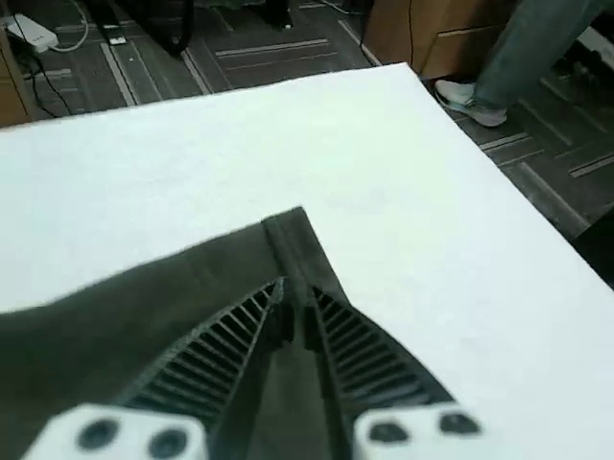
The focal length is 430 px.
1. Can you estimate how far the dark shirt at [116, 297] is from the spot at pixel [258, 115]? Answer in inches.
~6.5 inches
2. What's the range from the camera to the dark shirt at [116, 297]? Answer in inches.
~8.7 inches
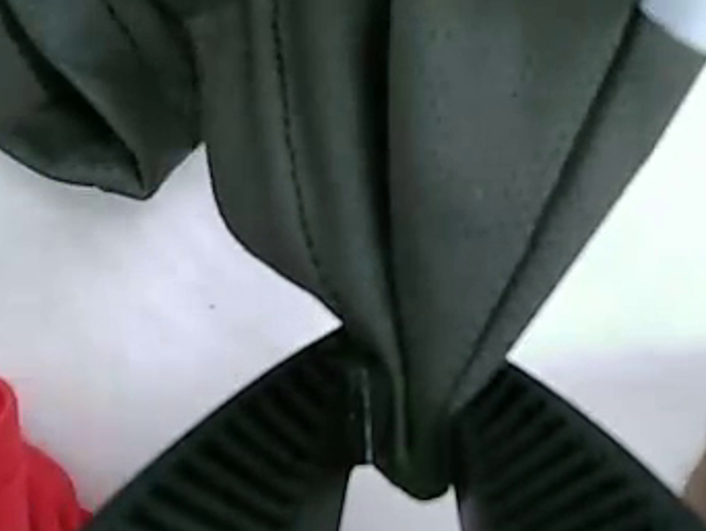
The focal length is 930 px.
3. Can you estimate how far the spot at pixel [296, 405] is from the spot at pixel [492, 195]? Answer in inches.
~1.4 inches
4. What's the range from the camera to the spot at pixel [108, 397]? Answer in inches.
~8.0 inches
